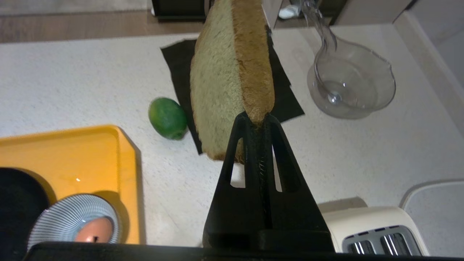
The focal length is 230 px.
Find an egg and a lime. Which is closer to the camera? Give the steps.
Egg: pixel (95, 230), depth ≈ 34.7 cm
Lime: pixel (167, 117), depth ≈ 42.6 cm
Compare the depths: 34.7 < 42.6
Closer: egg
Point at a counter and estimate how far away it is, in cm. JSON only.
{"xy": [72, 72], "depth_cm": 51.3}
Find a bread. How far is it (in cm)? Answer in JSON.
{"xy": [232, 72], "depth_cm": 11.4}
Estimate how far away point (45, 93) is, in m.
0.484
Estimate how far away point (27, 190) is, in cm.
38.7
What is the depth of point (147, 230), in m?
0.399
